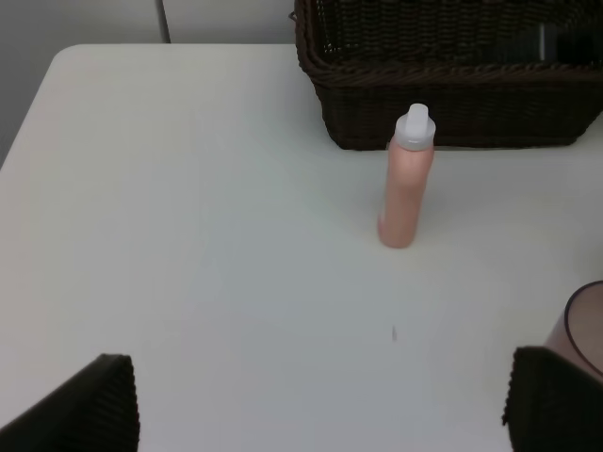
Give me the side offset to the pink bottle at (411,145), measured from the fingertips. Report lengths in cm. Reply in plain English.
The off-center distance of the pink bottle at (411,145) from the gripper centerline is 7.0 centimetres right.

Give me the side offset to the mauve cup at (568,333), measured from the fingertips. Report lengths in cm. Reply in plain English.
The off-center distance of the mauve cup at (568,333) from the gripper centerline is 13.2 centimetres right.

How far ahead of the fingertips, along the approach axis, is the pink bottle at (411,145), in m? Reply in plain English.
The remaining forward travel before the fingers are even with the pink bottle at (411,145) is 0.281 metres.

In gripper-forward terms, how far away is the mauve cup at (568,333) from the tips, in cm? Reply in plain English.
Measured along the approach axis, the fingertips are short of the mauve cup at (568,333) by 14.9 centimetres.

